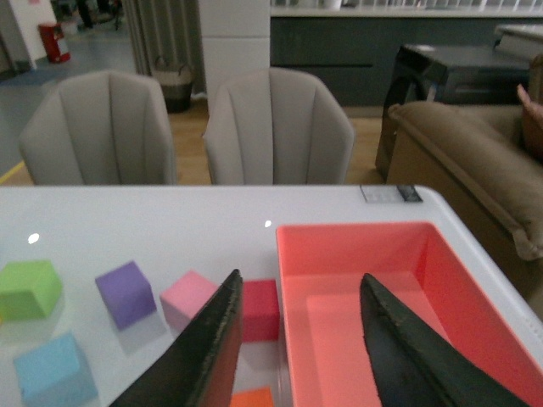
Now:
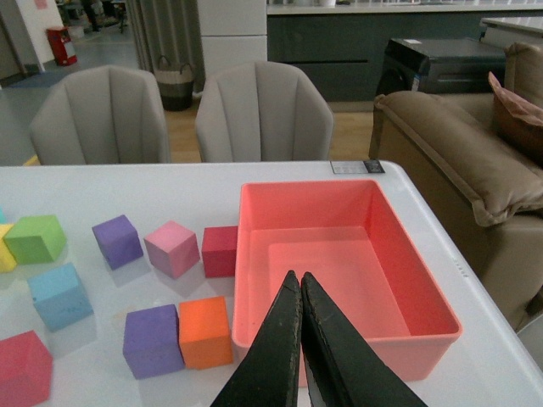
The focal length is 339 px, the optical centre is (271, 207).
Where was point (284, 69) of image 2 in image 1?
[301, 79]
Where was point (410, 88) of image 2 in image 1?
[425, 98]
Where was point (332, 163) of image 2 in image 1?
[362, 189]
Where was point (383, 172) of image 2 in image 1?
[420, 201]
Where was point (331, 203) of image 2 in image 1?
[378, 247]
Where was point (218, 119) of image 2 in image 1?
[229, 133]
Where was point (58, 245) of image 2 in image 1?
[53, 298]
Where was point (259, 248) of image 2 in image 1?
[295, 302]
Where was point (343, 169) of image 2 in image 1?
[375, 196]
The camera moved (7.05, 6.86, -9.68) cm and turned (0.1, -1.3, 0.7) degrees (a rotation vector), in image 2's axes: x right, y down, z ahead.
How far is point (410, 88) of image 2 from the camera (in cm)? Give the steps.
In image 1: (425, 98)
Lens distortion: small
With the camera's turn undone = (425, 98) rotated by (-0.1, 1.3, -0.7) degrees = (433, 96)
Disparity in x = 433 - 410 = 23 px
Pixels from centre = 433 - 271 = 162 px
Depth = (focal length * move right - pixels from centre * move ahead) / disparity = (339 * 7.05 - 162 * (-9.68)) / 23 = (2389.95 - (-1568.16)) / 23 = 3958.11 / 23 = 172.1 cm
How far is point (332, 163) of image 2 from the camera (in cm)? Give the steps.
In image 1: (362, 189)
Lens distortion: small
With the camera's turn undone = (362, 189) rotated by (-0.1, 1.3, -0.7) degrees = (370, 188)
Disparity in x = 370 - 332 = 38 px
Pixels from centre = 370 - 271 = 99 px
Depth = (focal length * move right - pixels from centre * move ahead) / disparity = (339 * 7.05 - 99 * (-9.68)) / 38 = (2389.95 - (-958.32)) / 38 = 3348.27 / 38 = 88.1 cm
